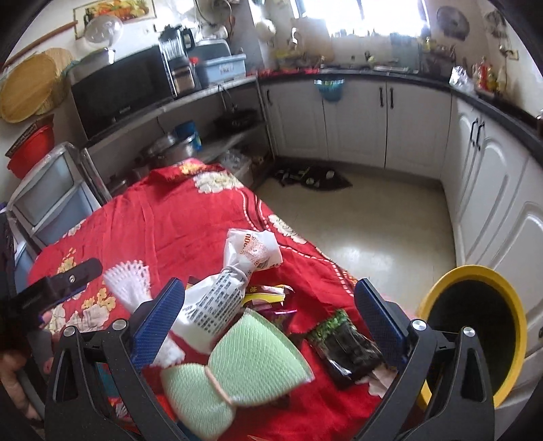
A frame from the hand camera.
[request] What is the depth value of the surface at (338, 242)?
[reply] 99.0 cm.
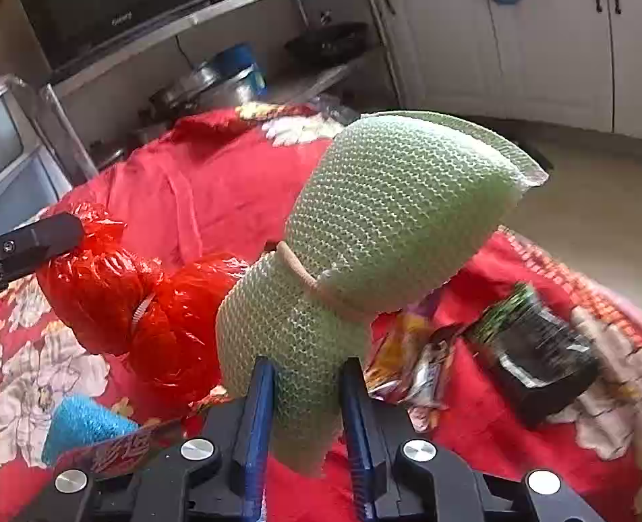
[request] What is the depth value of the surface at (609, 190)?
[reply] 105.6 cm.
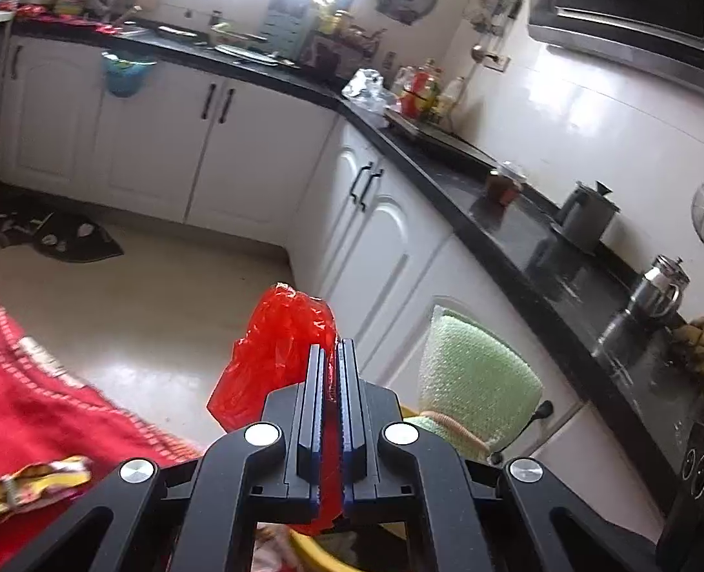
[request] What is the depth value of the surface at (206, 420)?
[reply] 93.6 cm.
